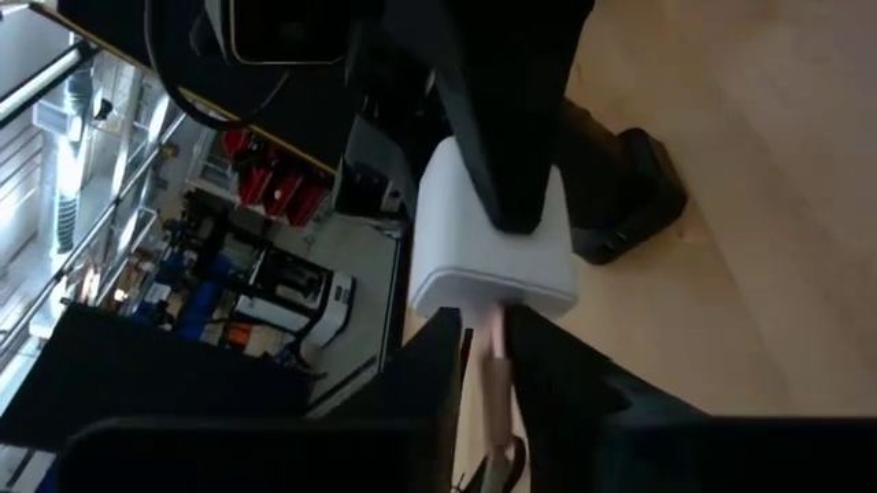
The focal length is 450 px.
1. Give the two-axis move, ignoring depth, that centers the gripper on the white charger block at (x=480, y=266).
Left: 0.001 metres and up: 0.018 metres.
